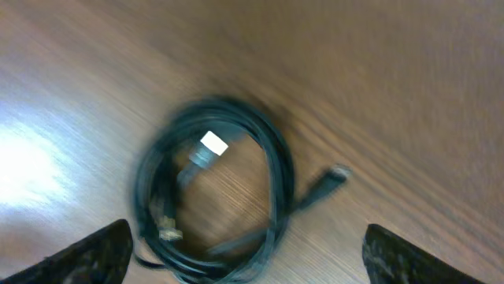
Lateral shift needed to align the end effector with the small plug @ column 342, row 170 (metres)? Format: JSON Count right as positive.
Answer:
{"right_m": 0.079}
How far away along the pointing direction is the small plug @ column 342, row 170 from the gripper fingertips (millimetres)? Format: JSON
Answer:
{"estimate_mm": 119}
